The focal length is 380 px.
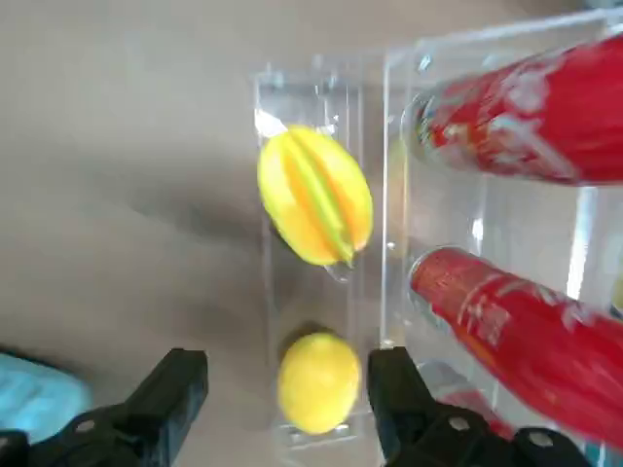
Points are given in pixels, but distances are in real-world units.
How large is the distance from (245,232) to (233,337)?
9.2 cm

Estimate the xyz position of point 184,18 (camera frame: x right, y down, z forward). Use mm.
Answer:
(-91, -152, 260)

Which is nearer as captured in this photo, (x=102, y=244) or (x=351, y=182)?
(x=351, y=182)

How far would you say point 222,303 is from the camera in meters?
0.311

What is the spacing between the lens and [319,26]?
280mm

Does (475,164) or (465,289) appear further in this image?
(465,289)

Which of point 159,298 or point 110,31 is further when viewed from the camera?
point 159,298

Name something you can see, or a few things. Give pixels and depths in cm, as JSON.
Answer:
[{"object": "small round yellow fruit", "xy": [319, 383], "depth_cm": 28.6}]

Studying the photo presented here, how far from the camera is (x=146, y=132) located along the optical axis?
0.888ft

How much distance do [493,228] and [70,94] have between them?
0.359m

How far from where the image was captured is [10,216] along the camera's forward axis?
0.264m

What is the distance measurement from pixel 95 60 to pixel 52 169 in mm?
82

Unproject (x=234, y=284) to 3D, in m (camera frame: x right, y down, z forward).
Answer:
(-0.066, 0.039, 0.310)

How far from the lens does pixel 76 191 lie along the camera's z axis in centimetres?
26.9

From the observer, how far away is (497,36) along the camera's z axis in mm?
307

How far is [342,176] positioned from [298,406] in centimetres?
17.9

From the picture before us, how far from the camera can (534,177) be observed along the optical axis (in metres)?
0.147

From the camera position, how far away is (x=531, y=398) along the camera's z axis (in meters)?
0.159
